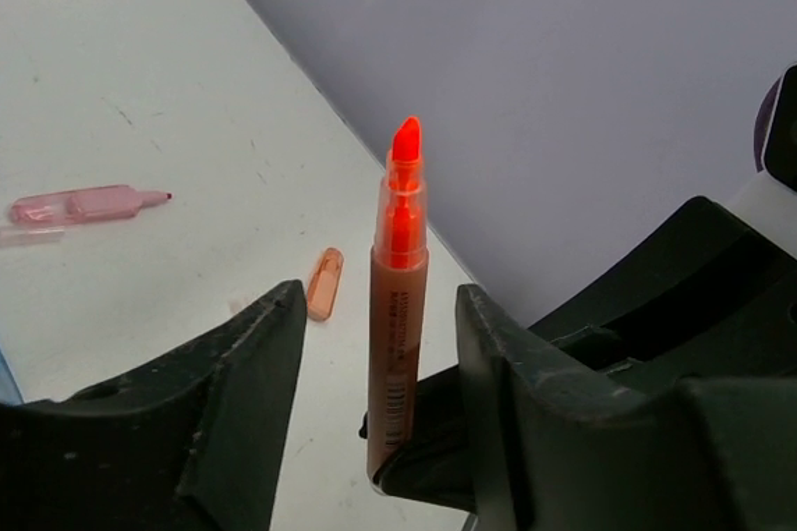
Longest visible extent of the lilac pen?
1: 5 cm 2: 11 cm 3: 8 cm 4: 4 cm
2
I'm trying to figure out if the lilac pen or the orange highlighter is closer to the camera. Which?
1: the lilac pen 2: the orange highlighter
2
Could you work out the distance between the orange highlighter near (400, 257) and the lilac pen near (99, 204)?
1: 38 cm 2: 20 cm
1
